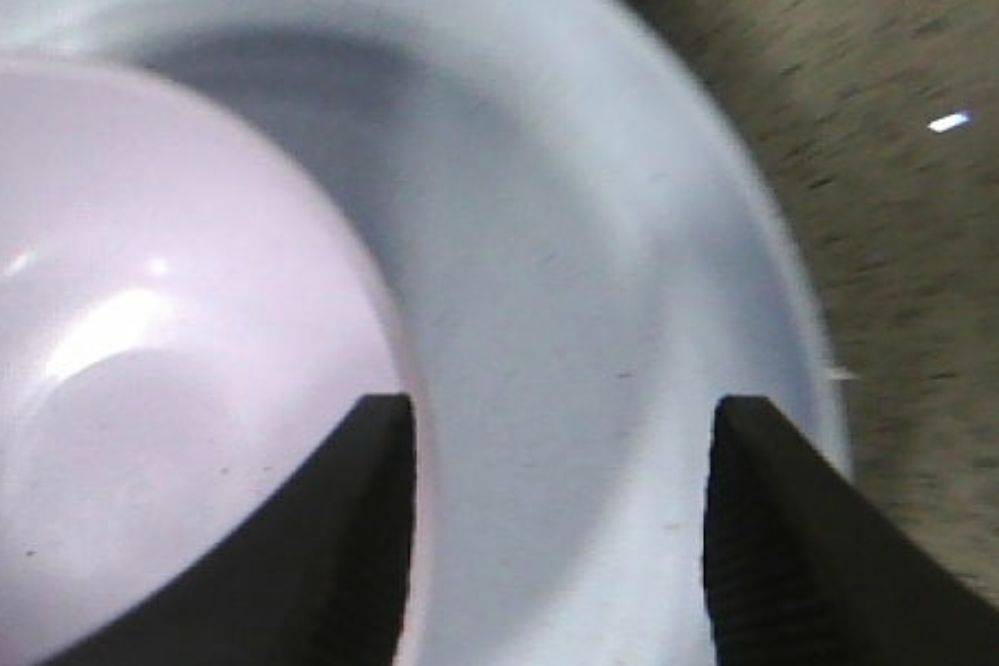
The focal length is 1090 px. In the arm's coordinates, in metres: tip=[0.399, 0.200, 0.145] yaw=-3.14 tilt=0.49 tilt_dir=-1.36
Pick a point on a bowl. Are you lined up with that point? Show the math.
Bowl: at (122, 314)
Spot straight below the gripper: (605, 424)
Gap right in the image ≈ -0.087 m
Gap up in the image ≈ 0.017 m
Image right, in the arm's axes = (cos(yaw), sin(yaw)) = (cos(-3.14), sin(-3.14)) = (-1.000, -0.002)
Image up, in the arm's axes = (-sin(yaw), cos(yaw)) = (0.002, -1.000)
Move = gap right × image right + gap up × image up = -0.087 × (-1.000, -0.002) + 0.017 × (0.002, -1.000) = (0.087, -0.017) m
New position = tip + move = (0.399, 0.200) + (0.087, -0.017) = (0.486, 0.183) m
Distance to move = √(0.087² + (-0.017)²) = 0.089 m
Lined up (within 0.02 m)? 0.089 ≥ 0.02, so no
